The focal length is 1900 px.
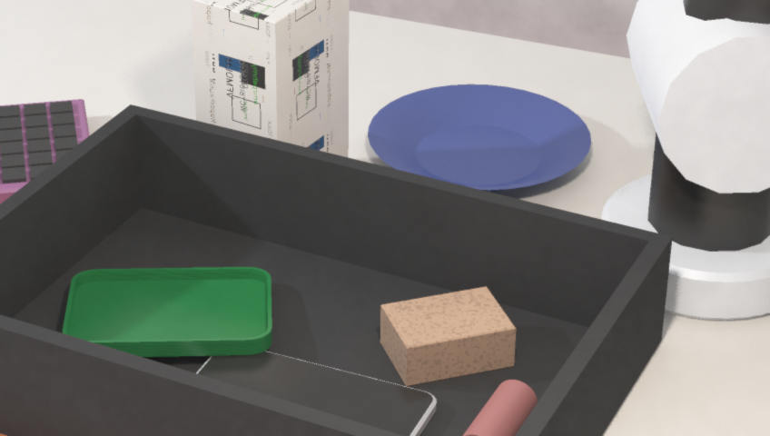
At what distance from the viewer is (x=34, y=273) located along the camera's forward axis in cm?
119.4

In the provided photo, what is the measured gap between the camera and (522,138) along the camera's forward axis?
4.581ft

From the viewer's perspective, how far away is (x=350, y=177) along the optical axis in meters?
1.208

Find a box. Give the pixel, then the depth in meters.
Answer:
(447, 335), 1.121 meters

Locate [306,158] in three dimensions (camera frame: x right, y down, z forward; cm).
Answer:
(-5.0, -3.8, 121.7)

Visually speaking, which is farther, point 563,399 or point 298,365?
point 298,365

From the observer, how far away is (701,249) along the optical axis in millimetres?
1206

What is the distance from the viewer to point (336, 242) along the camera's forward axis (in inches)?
48.75

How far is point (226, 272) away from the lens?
3.977 feet

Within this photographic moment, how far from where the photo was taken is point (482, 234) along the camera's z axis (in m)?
1.184

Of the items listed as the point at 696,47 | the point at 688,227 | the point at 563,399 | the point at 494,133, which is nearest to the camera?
the point at 563,399

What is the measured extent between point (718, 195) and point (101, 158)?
0.397m

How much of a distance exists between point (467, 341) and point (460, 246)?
0.301ft

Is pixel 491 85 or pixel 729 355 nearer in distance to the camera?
pixel 729 355

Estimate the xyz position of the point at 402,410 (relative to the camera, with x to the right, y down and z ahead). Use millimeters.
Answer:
(10, 110, 1091)

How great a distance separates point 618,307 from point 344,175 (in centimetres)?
22.4

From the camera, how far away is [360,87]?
4.832 ft

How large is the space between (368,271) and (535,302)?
4.54 inches
